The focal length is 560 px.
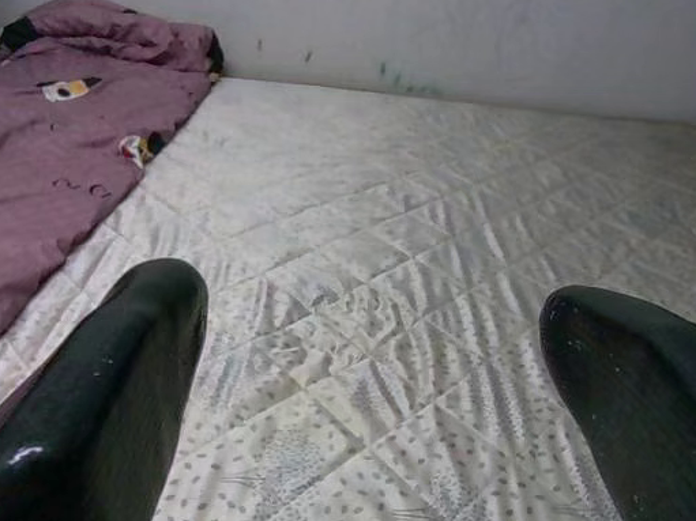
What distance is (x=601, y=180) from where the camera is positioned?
1.067m

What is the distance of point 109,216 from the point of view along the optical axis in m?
0.798

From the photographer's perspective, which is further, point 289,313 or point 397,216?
point 397,216

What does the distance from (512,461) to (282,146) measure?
719 mm

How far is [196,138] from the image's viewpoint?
1035 mm

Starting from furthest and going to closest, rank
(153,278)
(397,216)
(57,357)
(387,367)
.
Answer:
1. (397,216)
2. (387,367)
3. (153,278)
4. (57,357)

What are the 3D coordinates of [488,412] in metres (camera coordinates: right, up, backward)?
(0.143, -0.156, -0.565)

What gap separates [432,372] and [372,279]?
171mm

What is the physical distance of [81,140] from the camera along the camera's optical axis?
919 mm

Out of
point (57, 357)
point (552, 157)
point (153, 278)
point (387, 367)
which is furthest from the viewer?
point (552, 157)

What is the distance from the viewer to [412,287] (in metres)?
0.727

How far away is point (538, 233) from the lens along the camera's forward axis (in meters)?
0.874

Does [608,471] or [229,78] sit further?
[229,78]

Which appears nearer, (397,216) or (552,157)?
(397,216)

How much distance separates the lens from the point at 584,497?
0.495m

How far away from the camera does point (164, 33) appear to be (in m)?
1.216

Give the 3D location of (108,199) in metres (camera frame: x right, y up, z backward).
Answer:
(-0.352, 0.090, -0.813)

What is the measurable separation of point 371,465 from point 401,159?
2.179ft

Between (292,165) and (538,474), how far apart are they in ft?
2.151

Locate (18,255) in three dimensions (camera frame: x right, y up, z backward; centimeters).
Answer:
(-40.4, 0.7, -67.5)

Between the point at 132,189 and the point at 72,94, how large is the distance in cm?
35.2

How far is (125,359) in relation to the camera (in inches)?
2.69

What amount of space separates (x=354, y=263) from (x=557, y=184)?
0.493 meters
